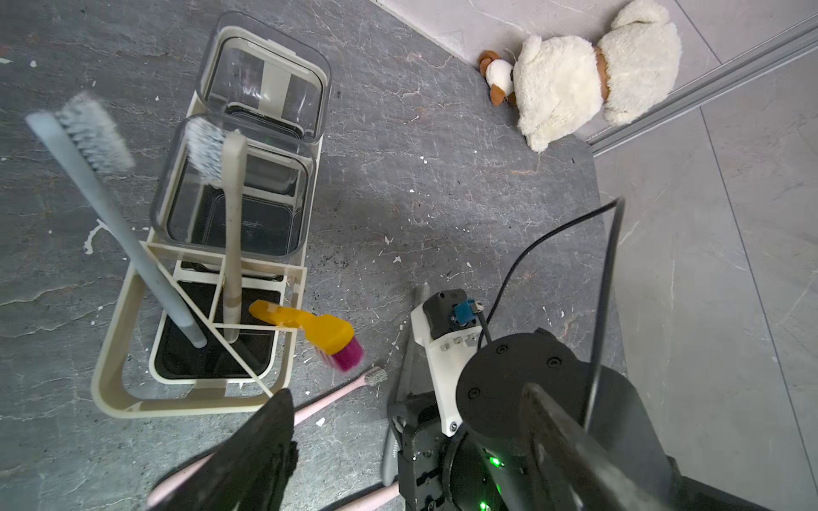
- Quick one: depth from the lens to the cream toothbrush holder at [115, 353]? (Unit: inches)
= 5
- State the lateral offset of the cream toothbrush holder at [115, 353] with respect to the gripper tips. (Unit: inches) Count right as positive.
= -5
